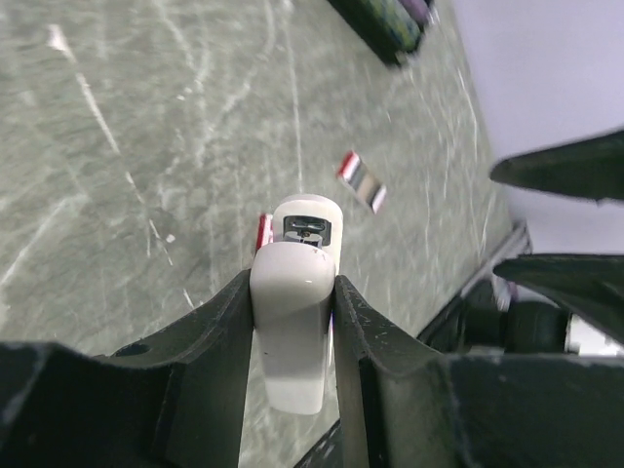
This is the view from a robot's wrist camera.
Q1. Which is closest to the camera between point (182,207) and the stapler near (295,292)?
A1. stapler near (295,292)

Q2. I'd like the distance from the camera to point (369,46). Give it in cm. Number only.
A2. 48.4

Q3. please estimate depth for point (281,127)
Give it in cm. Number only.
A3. 39.0

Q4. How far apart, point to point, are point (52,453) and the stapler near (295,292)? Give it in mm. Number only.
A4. 91

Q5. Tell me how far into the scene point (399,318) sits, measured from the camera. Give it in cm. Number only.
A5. 49.0

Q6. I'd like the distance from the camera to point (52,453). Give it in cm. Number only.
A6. 3.8

